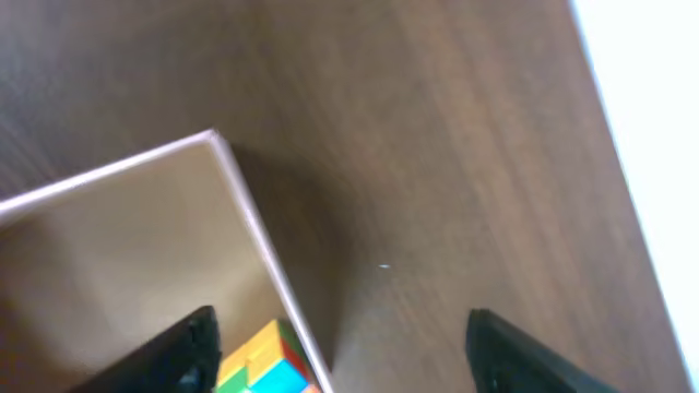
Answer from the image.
[INFO] sensor-to-point [607, 298] distance: 33.0 cm
[INFO] point [510, 369]/point [627, 37] farther from lens: Point [627, 37]
[INFO] distance camera to point [322, 66]: 23.2 cm
[INFO] direct distance point [450, 235]–point [607, 298]: 18.8 cm
